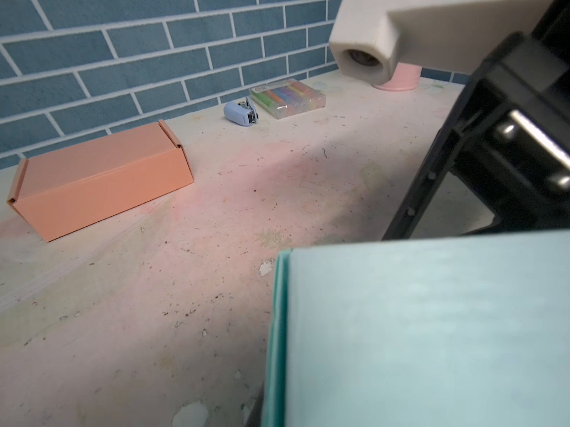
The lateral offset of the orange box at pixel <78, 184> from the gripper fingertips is 20.5 cm left.
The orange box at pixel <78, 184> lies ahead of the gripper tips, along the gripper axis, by 16.7 cm.
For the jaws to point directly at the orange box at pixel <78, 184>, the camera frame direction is up.
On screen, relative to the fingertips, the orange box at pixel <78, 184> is higher.
